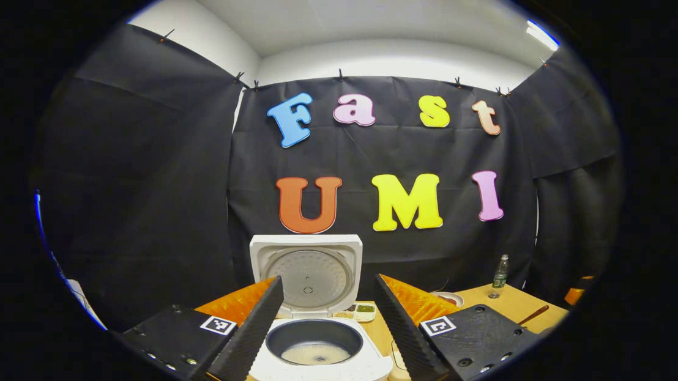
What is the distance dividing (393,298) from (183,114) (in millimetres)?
980

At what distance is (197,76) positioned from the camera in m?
0.589

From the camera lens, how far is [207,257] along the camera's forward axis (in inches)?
27.20

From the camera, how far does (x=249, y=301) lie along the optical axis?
0.094 metres

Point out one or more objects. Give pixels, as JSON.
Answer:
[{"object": "white rice cooker", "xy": [319, 367]}]

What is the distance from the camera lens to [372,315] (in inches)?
22.05

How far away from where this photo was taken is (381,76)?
95.0cm

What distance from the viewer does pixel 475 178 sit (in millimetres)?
827

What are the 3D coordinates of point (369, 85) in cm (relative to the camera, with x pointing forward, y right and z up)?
(94.7, 17.3, 66.8)

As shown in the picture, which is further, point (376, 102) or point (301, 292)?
point (376, 102)

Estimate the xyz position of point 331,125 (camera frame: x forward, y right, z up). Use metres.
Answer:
(0.927, -0.037, 0.372)

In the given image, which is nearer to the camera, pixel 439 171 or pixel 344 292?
pixel 344 292

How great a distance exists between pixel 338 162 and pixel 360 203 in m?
0.236

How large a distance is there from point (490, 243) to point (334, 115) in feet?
3.605

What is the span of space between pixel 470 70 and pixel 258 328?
200.8cm

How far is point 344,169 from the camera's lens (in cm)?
89.3

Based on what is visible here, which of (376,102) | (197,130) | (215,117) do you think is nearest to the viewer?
(197,130)

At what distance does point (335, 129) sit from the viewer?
923mm
